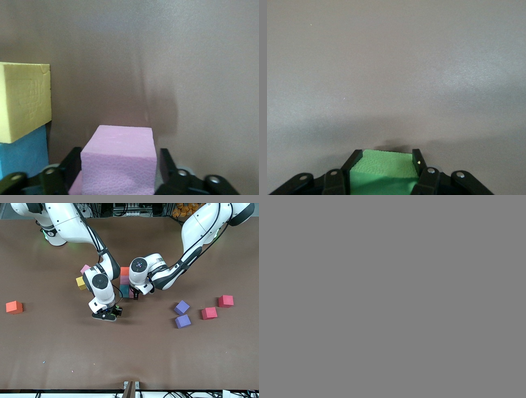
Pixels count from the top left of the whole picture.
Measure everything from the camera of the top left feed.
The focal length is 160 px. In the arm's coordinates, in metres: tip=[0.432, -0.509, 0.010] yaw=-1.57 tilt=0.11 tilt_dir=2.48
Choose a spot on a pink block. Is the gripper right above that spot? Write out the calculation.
Pink block: at (117, 160)
Going straight down, the gripper lands at: (120, 158)
Offset right in the picture ≈ 0.004 m
Offset up in the picture ≈ 0.023 m
Picture right, in the arm's axes = (cos(yaw), sin(yaw)) = (cos(-1.57), sin(-1.57)) = (0.001, -1.000)
Picture up, in the arm's axes = (-sin(yaw), cos(yaw)) = (1.000, 0.001)
Move = offset right × picture right + offset up × picture up = 0.004 × (0.001, -1.000) + 0.023 × (1.000, 0.001) = (0.023, -0.004) m
Goal = tip + move = (0.432, -0.509) + (0.023, -0.004) = (0.455, -0.513) m
Length of the move = √(0.023² + (-0.004)²) = 0.023 m
Lined up (within 0.02 m)? 0.023 ≥ 0.02, so no
